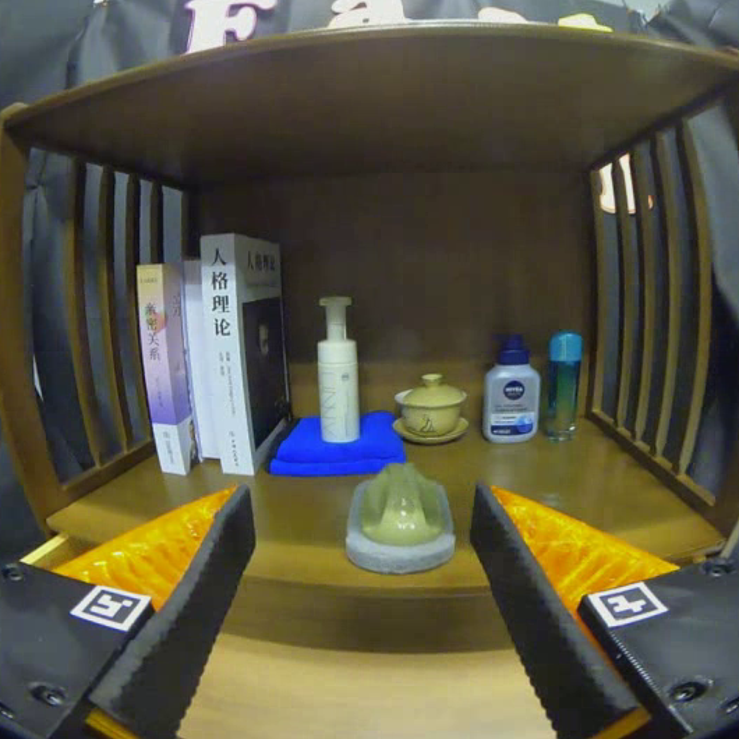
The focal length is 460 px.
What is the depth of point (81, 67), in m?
0.879
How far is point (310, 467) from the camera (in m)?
0.418
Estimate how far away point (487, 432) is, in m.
0.489
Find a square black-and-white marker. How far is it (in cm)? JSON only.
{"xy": [628, 604], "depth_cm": 5.9}
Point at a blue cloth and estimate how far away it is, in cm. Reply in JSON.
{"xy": [306, 458], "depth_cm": 42.4}
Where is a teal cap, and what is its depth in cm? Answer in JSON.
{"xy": [565, 342], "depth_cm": 45.7}
